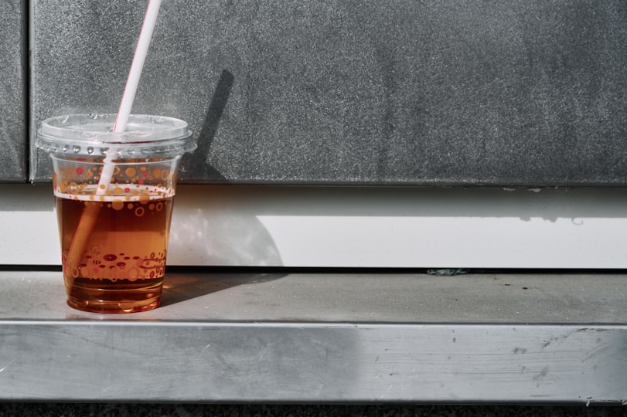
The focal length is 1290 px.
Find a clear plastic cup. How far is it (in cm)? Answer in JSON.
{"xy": [114, 206], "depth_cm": 78.0}
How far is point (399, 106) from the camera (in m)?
0.87
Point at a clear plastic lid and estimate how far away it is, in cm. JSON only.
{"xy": [115, 144], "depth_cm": 78.2}
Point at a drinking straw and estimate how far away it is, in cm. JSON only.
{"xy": [119, 123], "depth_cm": 79.9}
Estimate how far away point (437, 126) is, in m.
0.88
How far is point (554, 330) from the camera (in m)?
0.78
